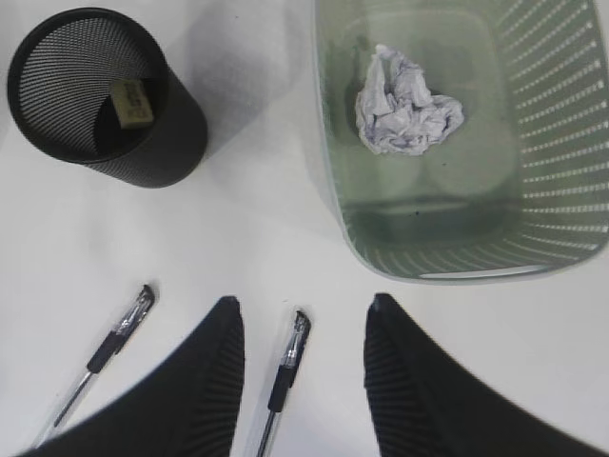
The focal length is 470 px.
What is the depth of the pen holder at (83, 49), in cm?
27.1
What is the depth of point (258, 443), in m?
0.323
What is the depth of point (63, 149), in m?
0.264
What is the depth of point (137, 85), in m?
0.329
